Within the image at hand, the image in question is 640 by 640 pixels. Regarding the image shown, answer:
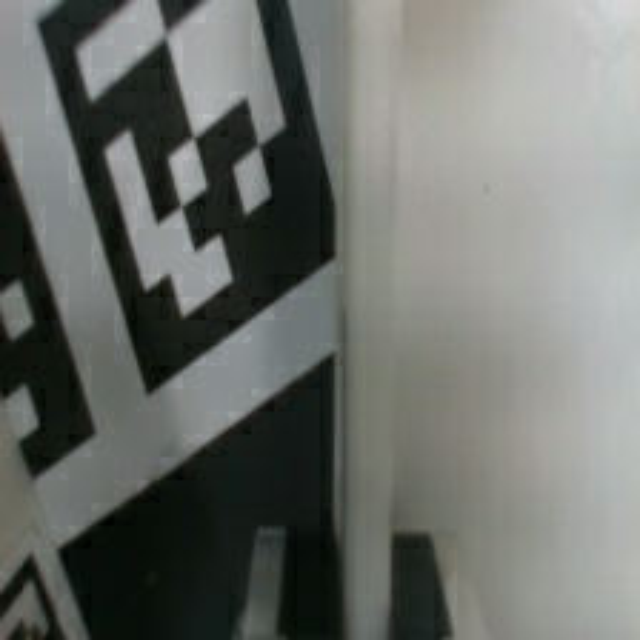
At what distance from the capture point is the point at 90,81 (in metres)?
0.09

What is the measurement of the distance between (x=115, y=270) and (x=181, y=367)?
0.060 feet

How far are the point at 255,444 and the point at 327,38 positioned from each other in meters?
0.05

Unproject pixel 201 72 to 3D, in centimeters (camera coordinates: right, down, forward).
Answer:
(-2.5, -2.8, 9.3)

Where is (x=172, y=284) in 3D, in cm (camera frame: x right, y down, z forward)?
(-3.3, -0.4, 9.8)

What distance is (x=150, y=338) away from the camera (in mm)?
100

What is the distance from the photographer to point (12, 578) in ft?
0.31

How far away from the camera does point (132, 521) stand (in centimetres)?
10.5

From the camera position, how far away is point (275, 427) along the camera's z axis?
0.10m

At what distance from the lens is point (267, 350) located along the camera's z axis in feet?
0.33

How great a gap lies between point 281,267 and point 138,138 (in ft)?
0.11

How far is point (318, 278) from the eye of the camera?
0.10 meters

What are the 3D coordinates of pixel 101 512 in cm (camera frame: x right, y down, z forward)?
(-5.2, 2.6, 10.5)

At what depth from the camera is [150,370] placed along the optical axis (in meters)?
0.10

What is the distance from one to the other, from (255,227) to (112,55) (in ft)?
0.11

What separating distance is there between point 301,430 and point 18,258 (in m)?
0.07

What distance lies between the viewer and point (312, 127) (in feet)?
0.31
